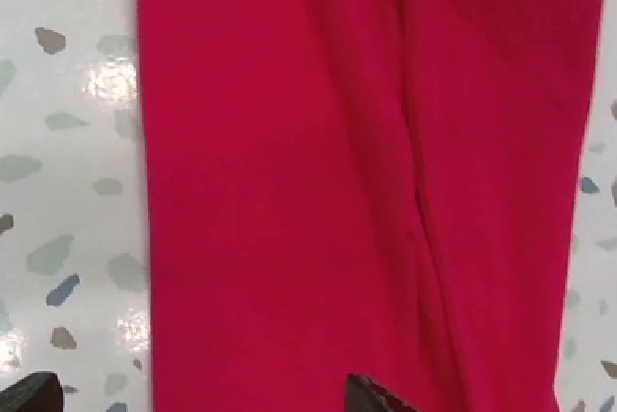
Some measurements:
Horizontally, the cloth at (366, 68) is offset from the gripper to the right.
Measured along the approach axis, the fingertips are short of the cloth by 14.4 cm.
